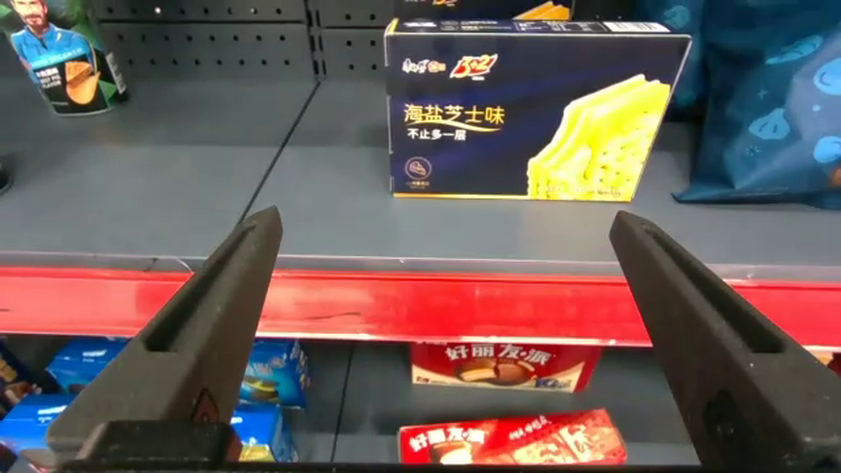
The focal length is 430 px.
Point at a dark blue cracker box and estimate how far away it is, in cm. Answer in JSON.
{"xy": [536, 112], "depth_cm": 25.0}
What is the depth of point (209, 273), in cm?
9.2
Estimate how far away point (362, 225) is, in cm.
27.0
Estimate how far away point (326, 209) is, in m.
0.28
